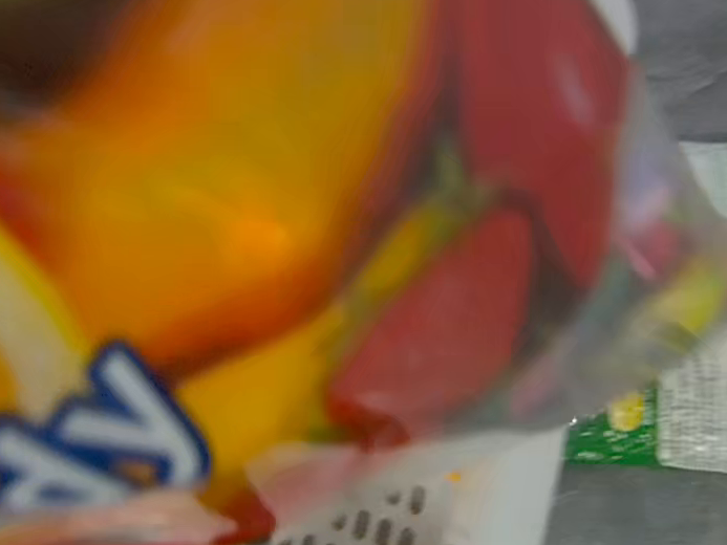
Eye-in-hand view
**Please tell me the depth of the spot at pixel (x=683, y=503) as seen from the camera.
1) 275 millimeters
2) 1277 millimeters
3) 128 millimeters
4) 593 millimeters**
1) 275 millimeters

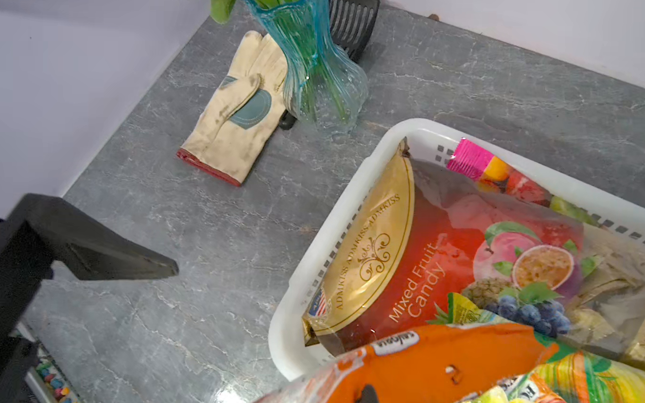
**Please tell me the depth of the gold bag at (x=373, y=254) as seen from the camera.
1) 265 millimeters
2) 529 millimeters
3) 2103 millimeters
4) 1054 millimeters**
1) 265 millimeters

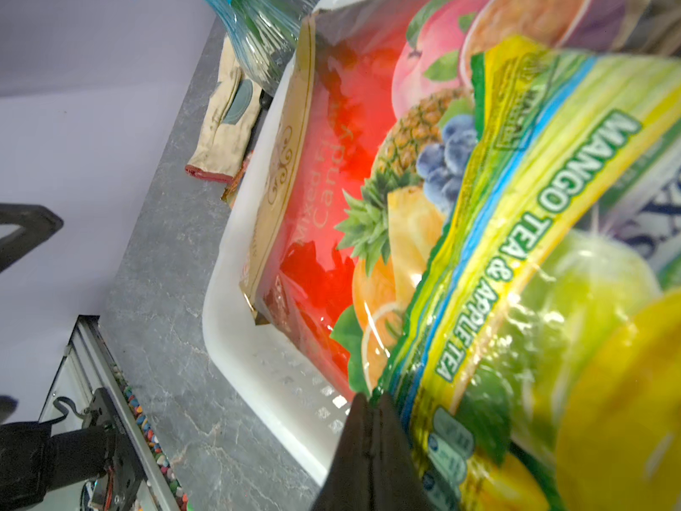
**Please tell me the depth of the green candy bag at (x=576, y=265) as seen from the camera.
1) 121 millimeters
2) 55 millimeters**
2) 55 millimeters

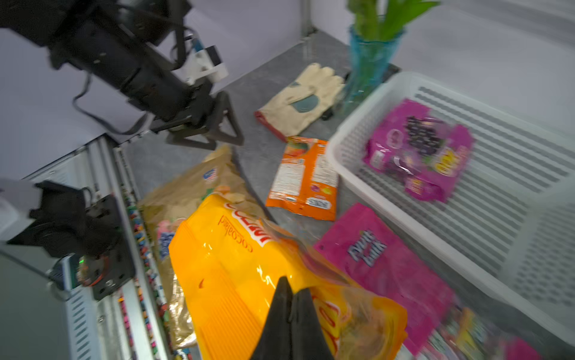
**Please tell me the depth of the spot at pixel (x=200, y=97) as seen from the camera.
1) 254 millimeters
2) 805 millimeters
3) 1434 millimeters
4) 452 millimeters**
1) 254 millimeters

